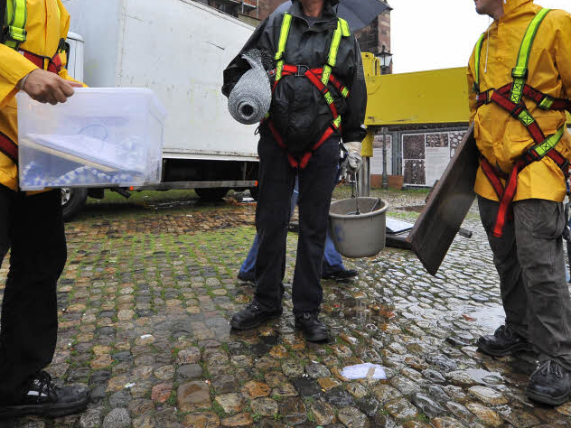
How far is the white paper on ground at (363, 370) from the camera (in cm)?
195.7
